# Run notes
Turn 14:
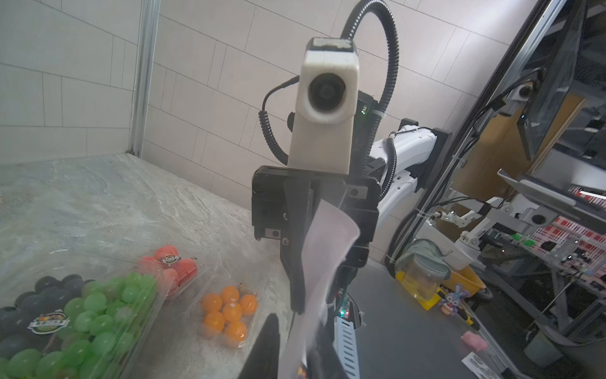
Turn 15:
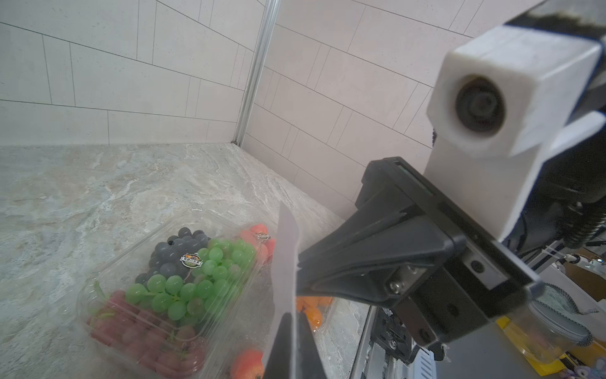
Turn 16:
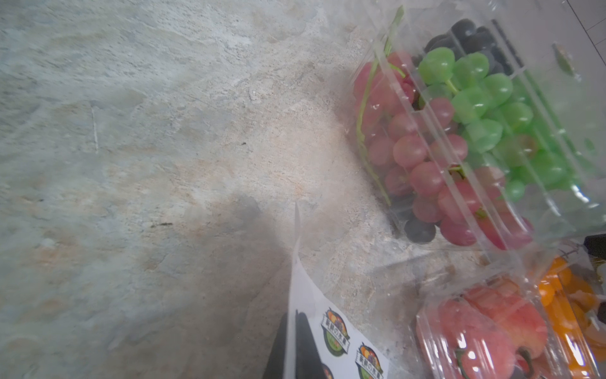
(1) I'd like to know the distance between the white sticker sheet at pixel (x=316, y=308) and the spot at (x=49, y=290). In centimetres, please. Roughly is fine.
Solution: Estimated: 11 cm.
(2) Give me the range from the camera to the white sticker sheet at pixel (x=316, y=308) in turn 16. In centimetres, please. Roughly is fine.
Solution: About 10 cm from the camera.
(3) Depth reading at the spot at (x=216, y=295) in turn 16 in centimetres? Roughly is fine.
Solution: Maybe 10 cm.
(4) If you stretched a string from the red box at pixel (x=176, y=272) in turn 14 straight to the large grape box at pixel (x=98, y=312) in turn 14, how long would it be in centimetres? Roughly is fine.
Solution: Roughly 12 cm.
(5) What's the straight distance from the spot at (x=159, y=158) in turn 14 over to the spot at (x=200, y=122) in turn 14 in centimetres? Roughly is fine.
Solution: Roughly 22 cm in a straight line.
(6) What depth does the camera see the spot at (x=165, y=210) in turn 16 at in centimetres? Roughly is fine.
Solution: Estimated at 10 cm.
